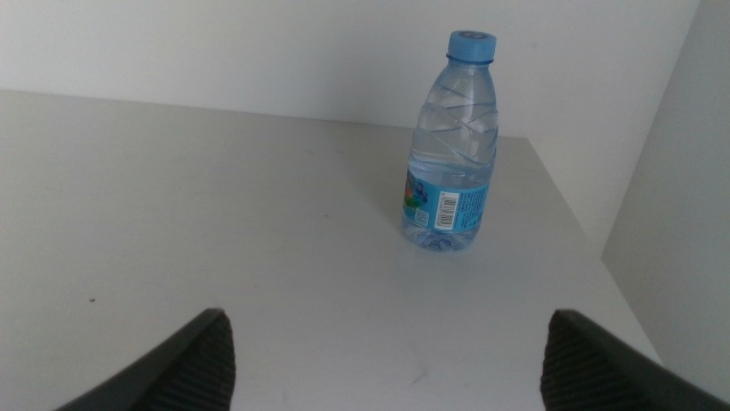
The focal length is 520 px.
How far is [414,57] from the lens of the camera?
0.598 meters

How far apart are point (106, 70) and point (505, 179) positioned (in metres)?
0.478

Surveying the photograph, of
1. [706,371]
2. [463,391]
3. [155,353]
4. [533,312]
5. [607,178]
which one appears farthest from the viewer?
[607,178]

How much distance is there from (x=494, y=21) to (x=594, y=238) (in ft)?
1.119

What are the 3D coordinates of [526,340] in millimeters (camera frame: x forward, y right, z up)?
(344, 107, -91)

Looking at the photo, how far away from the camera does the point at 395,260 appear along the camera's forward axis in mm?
408

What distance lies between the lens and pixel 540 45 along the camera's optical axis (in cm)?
58.5

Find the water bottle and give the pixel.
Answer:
[453,144]

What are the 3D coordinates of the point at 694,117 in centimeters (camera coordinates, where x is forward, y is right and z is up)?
(55.3, 35.1, 9.3)

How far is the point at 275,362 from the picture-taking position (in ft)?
1.018

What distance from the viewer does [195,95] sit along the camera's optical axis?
0.627 metres

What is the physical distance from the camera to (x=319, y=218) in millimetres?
451

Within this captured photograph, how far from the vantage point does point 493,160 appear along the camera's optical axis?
39.3cm

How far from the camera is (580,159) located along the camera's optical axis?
660mm

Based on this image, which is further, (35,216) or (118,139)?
(118,139)

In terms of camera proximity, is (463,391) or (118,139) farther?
(118,139)

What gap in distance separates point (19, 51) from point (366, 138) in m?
0.417

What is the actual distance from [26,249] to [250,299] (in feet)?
0.567
